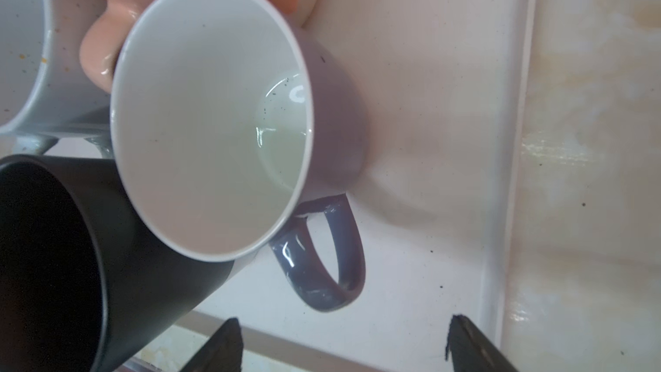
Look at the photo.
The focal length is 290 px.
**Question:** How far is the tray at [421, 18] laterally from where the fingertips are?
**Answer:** 4.0 cm right

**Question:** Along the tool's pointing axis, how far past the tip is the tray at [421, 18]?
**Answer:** around 10.9 cm

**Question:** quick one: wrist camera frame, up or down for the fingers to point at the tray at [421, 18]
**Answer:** up

